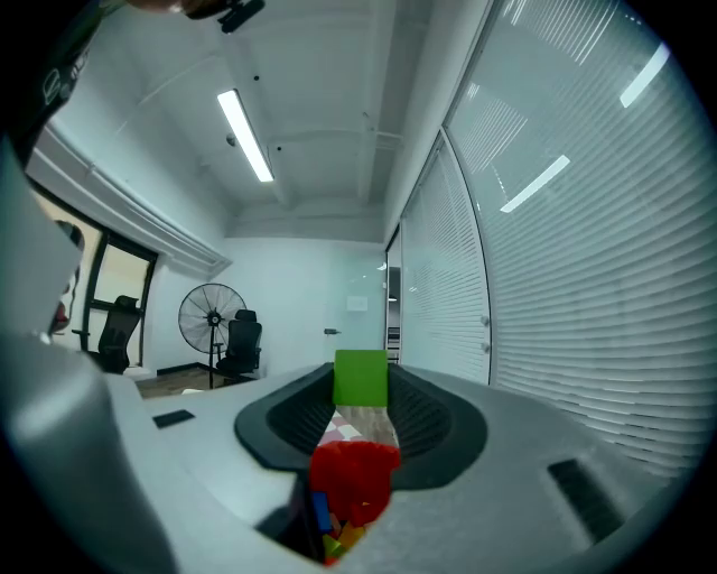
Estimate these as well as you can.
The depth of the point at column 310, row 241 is 275.6 cm.
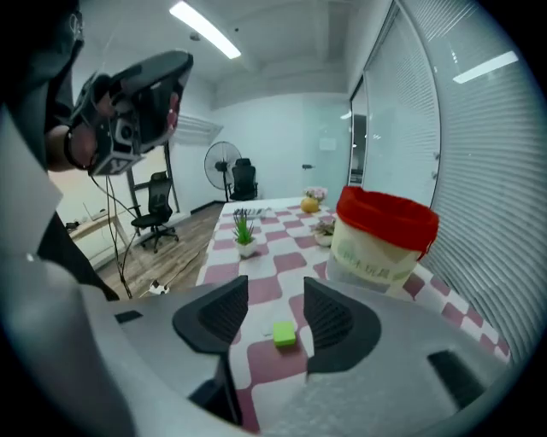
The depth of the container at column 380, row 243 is 13.8 cm.
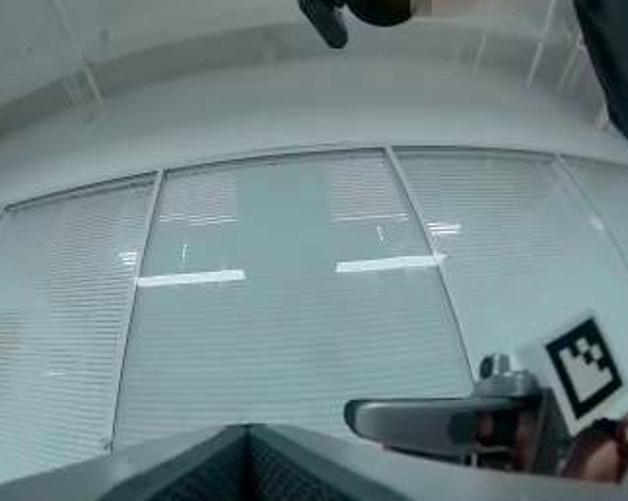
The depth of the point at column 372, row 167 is 130.8 cm.
